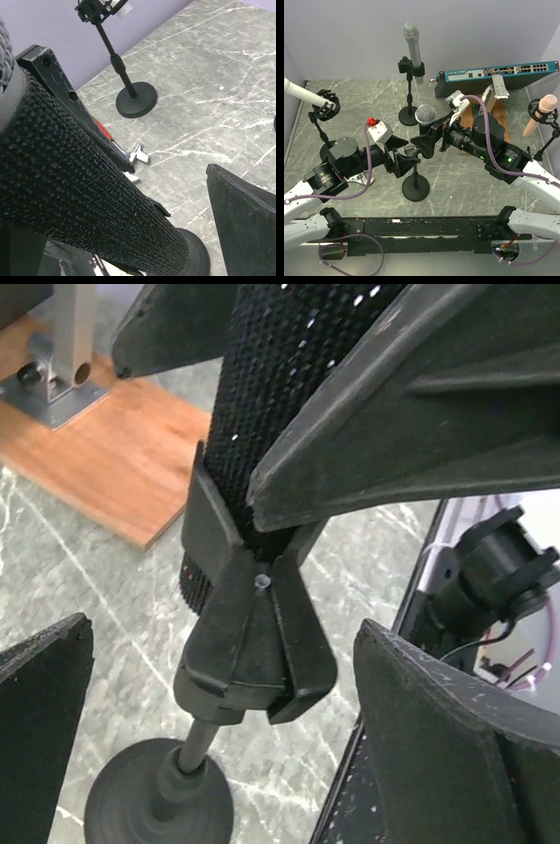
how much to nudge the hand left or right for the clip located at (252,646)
right 0.8 cm
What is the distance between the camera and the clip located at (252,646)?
12.0 cm
